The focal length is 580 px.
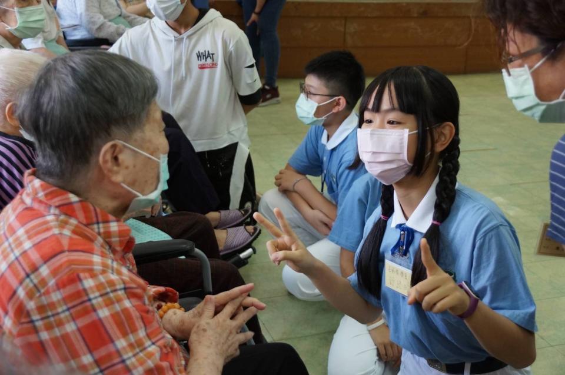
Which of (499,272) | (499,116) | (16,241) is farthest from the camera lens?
(499,116)

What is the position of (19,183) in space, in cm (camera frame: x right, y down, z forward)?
(-78, -1, 172)

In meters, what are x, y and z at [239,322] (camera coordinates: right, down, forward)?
(-0.11, 0.33, 1.42)

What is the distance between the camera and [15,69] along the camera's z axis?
186 centimetres

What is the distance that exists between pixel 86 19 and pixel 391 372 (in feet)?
10.3

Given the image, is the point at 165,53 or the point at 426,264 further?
the point at 165,53

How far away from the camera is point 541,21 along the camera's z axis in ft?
3.67

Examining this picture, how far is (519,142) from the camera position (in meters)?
4.81

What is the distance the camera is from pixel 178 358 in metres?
1.25

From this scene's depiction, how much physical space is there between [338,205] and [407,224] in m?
1.09

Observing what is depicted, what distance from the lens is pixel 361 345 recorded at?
2047 millimetres

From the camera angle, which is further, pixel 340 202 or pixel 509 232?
pixel 340 202

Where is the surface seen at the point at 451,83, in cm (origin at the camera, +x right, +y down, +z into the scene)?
(45, -28, 154)

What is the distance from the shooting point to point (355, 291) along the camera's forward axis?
1.62m

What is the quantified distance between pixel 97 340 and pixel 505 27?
1017mm

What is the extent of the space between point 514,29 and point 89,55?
87cm

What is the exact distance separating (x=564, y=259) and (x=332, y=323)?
131cm

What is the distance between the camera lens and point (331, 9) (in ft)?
22.1

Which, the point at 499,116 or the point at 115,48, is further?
the point at 499,116

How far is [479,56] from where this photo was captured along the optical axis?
7.34 m

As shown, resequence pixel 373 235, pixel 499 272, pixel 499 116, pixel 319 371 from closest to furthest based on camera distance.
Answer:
pixel 499 272
pixel 373 235
pixel 319 371
pixel 499 116

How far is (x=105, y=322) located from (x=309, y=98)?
176 cm

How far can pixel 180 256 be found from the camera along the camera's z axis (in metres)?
1.80
